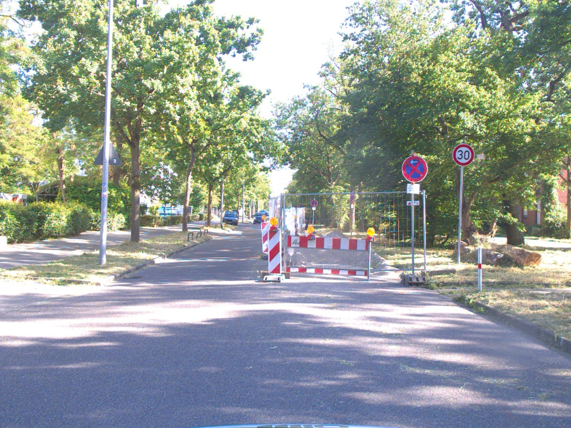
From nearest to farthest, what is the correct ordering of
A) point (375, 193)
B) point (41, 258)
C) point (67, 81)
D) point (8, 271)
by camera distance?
1. point (8, 271)
2. point (41, 258)
3. point (67, 81)
4. point (375, 193)

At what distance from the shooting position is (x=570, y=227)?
35.7m

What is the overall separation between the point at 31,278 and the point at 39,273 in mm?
482

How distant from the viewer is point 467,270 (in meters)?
14.3

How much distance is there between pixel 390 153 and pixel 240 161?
2992 centimetres

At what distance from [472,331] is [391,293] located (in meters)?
3.80

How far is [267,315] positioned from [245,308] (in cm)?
74

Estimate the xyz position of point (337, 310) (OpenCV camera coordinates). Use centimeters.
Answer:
(83, 148, 935)

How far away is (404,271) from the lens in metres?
15.7

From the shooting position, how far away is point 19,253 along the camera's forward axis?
62.3 ft

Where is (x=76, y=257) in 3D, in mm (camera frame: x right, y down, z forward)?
(-6548, 1291, 17907)

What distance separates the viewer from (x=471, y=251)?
694 inches

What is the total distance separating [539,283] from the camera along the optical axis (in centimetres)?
1304

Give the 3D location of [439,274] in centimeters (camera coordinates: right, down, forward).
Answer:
(366, 137, 1379)

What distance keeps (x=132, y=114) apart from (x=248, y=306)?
1520 centimetres

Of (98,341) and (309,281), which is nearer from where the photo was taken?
(98,341)

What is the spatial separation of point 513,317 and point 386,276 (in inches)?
249

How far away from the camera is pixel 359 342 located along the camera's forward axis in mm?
6999

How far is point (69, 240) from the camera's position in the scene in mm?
26396

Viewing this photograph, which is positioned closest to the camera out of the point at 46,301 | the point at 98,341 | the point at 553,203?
the point at 98,341

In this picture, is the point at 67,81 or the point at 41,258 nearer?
the point at 41,258

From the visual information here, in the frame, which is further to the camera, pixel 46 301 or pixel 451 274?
pixel 451 274

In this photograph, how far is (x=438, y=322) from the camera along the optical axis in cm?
854
